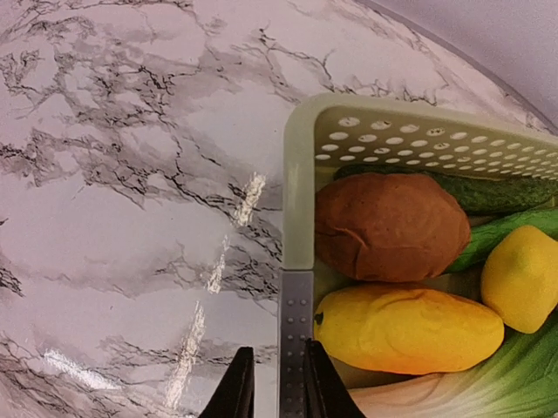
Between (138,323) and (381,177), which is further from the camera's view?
(138,323)

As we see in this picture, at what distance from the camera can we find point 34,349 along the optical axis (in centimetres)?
15.6

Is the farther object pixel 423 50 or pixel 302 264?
pixel 423 50

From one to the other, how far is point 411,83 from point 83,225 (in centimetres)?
25.9

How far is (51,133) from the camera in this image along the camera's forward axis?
0.175m

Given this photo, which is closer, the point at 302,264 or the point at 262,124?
the point at 302,264

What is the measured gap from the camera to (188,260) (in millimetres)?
176

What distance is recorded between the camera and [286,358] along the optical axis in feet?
0.301

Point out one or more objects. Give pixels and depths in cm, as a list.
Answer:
- basket [296,174]: 9.7 cm

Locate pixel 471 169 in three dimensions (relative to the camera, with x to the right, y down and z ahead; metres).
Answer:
(0.128, -0.024, 0.163)

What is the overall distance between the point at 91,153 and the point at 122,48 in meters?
0.085

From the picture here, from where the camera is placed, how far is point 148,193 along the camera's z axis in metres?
0.178

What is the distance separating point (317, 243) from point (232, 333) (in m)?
0.084

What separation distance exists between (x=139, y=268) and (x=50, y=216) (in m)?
0.078

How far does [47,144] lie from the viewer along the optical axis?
174 mm

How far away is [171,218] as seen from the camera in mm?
177

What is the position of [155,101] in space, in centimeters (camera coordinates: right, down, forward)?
(-7.8, -7.1, 18.4)

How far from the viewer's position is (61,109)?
6.98 inches
